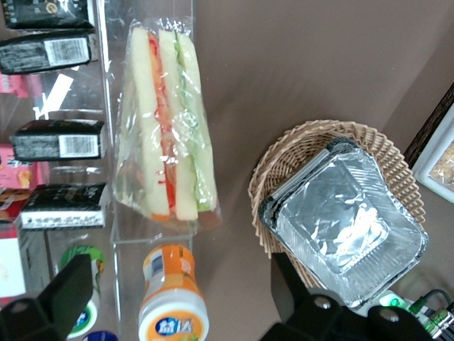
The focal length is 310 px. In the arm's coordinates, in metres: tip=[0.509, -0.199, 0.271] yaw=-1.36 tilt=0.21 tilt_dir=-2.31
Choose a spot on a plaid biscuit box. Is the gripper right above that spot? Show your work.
Plaid biscuit box: pixel (12, 253)
Where the gripper would land: (181, 229)
Gap right in the image ≈ -0.177 m
Gap up in the image ≈ -0.099 m
Image right, in the arm's axes = (cos(yaw), sin(yaw)) = (cos(-1.36), sin(-1.36)) = (0.209, -0.978)
Image up, in the arm's axes = (-sin(yaw), cos(yaw)) = (0.978, 0.209)
Move = gap right × image right + gap up × image up = -0.177 × (0.209, -0.978) + (-0.099) × (0.978, 0.209) = (-0.134, 0.152) m
New position = tip + move = (0.509, -0.199) + (-0.134, 0.152) = (0.375, -0.047) m
Length of the move = √((-0.134)² + 0.152²) = 0.203 m
Lined up (within 0.02 m)? 0.203 ≥ 0.02, so no
